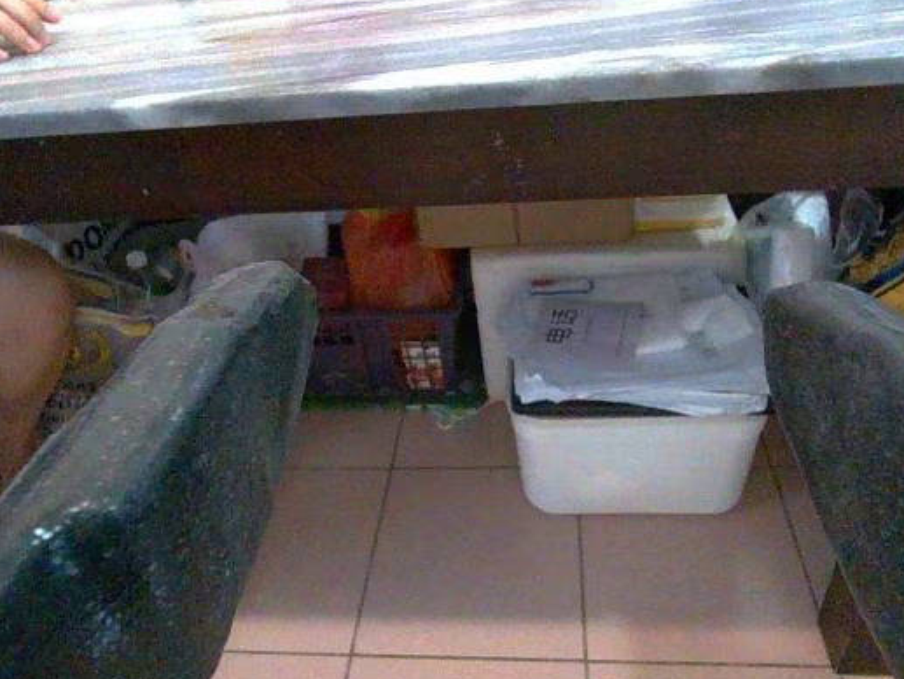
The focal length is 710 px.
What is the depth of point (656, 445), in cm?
85.2
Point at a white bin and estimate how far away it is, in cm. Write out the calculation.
Location: (626, 464)
Edges: (519, 461), (750, 464)
Span in pixels = √((750 − 519)² + (464 − 461)²) = 231 px
Real span ≈ 28.6 cm
Distance from the camera = focal length × real span ÷ span in pixels = 710 × 28.6 ÷ 231 = 87.9 cm
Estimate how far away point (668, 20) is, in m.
0.430
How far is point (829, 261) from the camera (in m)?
0.909
